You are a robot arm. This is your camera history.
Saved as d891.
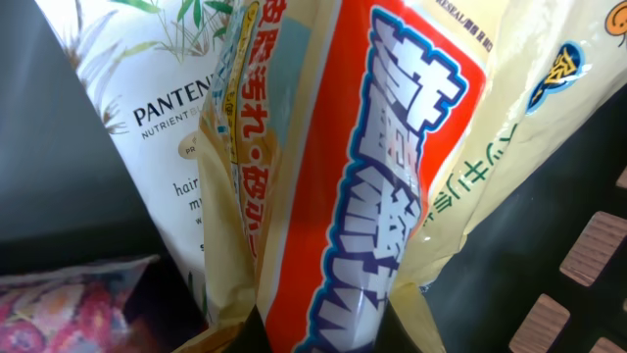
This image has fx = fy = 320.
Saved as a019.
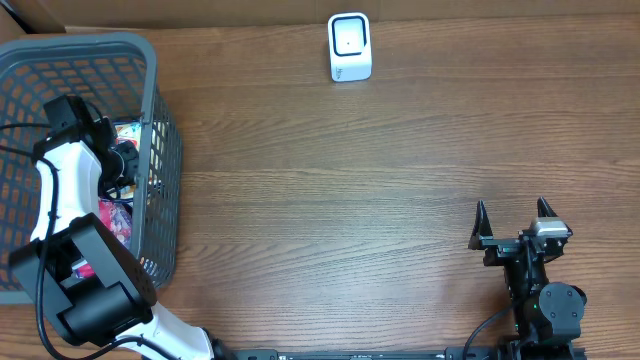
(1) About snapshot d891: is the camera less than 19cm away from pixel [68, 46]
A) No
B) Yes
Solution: B
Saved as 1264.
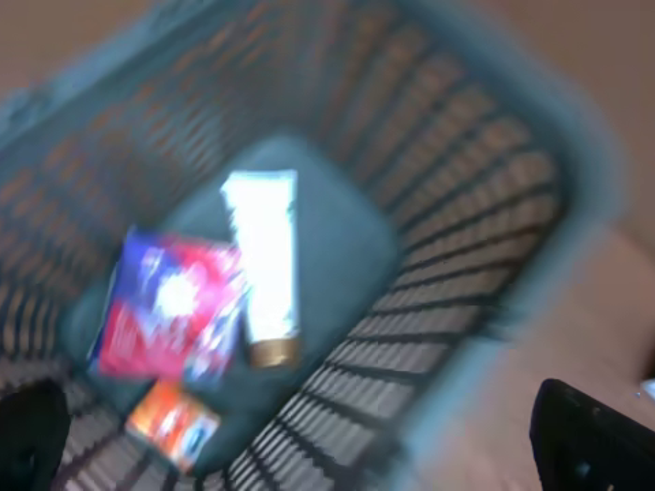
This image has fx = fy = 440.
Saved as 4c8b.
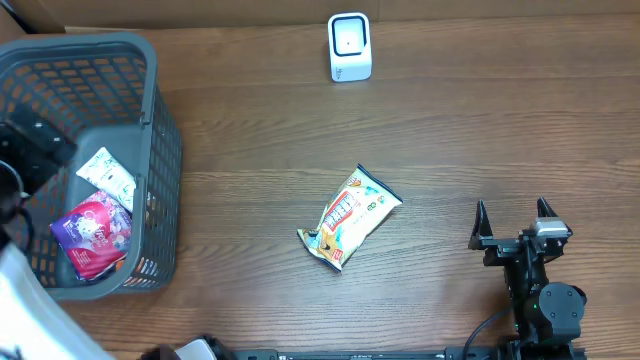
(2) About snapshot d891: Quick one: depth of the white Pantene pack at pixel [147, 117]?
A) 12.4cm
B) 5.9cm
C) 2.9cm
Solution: A
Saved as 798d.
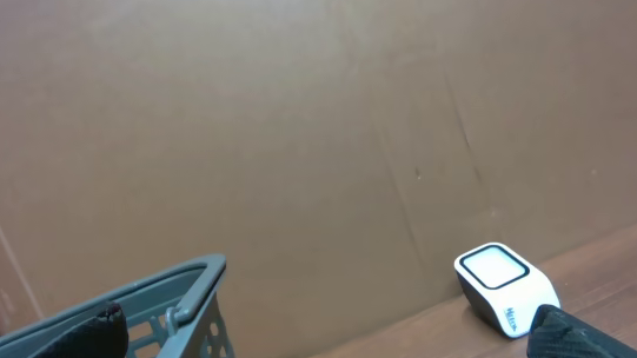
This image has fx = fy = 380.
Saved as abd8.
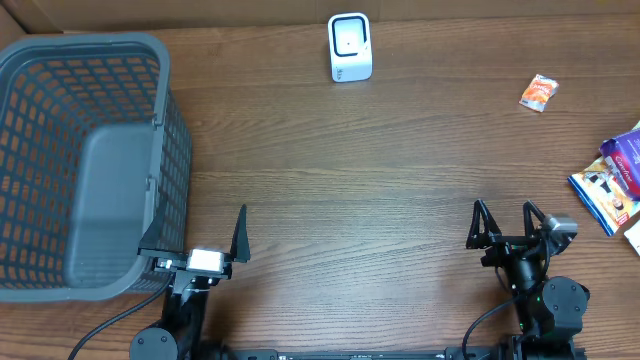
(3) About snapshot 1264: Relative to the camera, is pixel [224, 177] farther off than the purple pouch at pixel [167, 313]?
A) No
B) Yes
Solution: B
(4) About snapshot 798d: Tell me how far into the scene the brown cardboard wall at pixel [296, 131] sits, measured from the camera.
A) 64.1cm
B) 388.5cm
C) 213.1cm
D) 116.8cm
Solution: A
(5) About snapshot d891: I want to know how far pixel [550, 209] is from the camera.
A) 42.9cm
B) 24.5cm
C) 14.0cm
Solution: C
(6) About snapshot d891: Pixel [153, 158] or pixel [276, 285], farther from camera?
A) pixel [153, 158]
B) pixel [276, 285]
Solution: A
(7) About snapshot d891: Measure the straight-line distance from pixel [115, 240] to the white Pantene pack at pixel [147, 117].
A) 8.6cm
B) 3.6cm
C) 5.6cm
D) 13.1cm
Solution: C
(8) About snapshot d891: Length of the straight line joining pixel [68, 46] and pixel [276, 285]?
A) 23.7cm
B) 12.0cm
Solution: B
